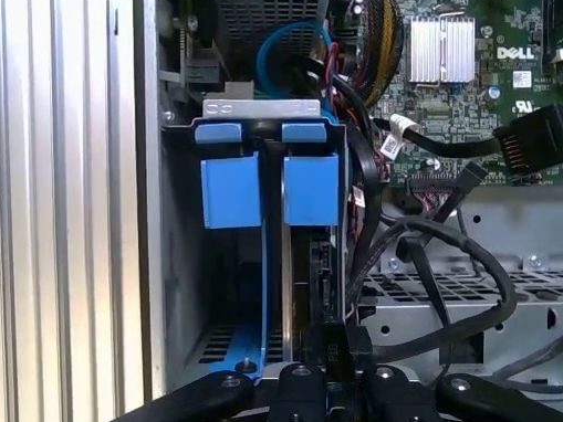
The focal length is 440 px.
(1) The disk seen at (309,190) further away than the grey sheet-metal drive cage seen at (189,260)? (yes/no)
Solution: no
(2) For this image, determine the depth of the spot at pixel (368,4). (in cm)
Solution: 22.1 cm
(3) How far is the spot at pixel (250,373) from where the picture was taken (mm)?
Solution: 195 mm
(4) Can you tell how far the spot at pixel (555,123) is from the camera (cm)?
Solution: 9.6 cm
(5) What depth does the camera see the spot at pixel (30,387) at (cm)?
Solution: 32.5 cm
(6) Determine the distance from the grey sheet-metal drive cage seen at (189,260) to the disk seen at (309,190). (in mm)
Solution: 76 mm
